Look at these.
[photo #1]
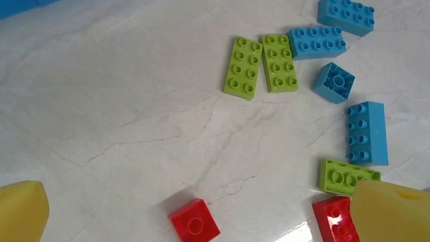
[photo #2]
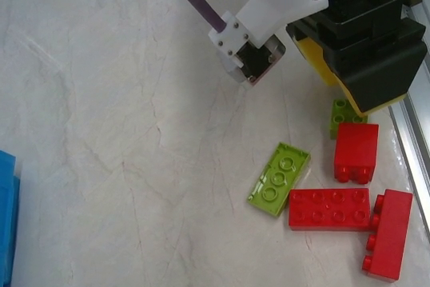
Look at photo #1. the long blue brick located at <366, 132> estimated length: 6.3 cm
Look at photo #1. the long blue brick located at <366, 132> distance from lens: 30.7 cm
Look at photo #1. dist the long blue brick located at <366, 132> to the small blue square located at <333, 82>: 5.9 cm
